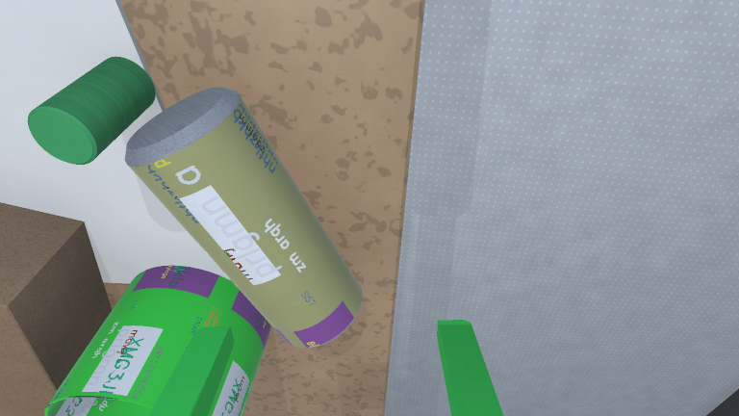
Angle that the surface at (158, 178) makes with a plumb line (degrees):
81
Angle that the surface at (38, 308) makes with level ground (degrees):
90
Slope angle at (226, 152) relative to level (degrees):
54
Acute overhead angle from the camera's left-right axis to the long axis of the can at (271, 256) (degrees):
67
